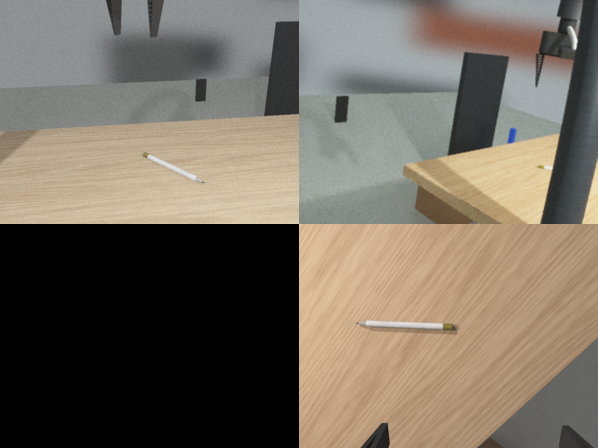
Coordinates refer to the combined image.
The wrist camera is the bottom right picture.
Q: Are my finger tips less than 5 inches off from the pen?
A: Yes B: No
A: B: No
